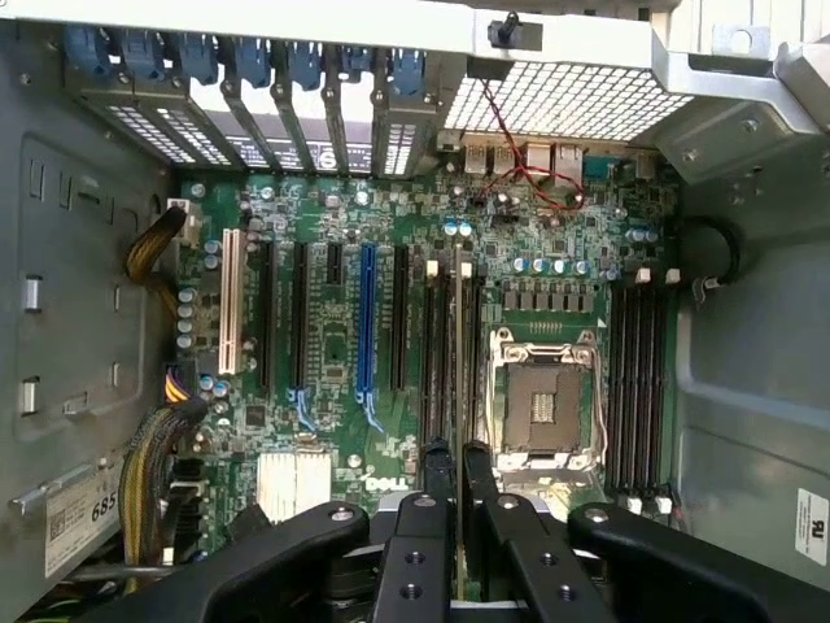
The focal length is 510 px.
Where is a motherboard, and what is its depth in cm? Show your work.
Position in the image: (365, 318)
Opposite edges: (171, 364), (609, 342)
Apparent span = √((609 - 171)² + (364 - 342)²) = 439 px
Physical span ≈ 27.2 cm
Distance = focal length · physical span / apparent span = 510 · 27.2 / 439 = 31.6 cm
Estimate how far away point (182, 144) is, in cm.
26.7
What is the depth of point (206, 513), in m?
0.313
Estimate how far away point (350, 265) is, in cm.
32.1
